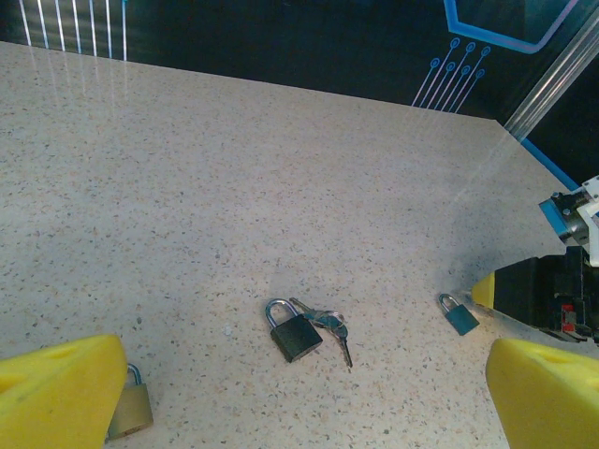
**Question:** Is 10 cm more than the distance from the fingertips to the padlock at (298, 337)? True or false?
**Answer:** false

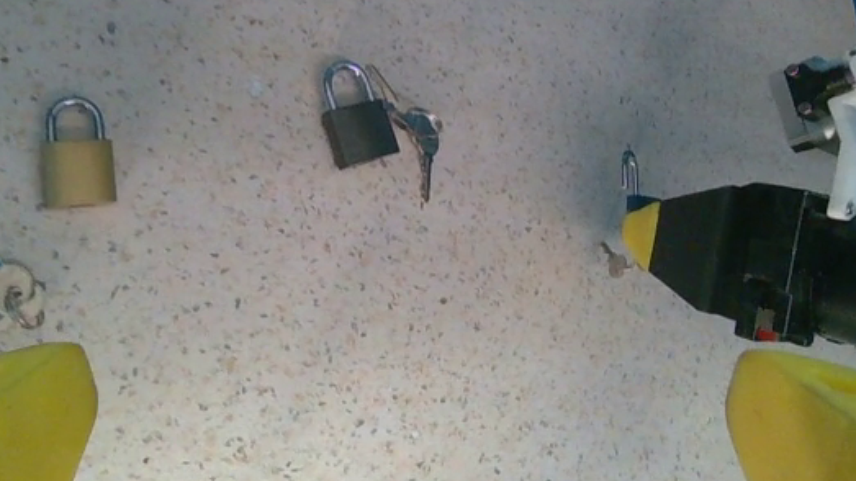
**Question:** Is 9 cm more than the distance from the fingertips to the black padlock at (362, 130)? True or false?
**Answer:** false

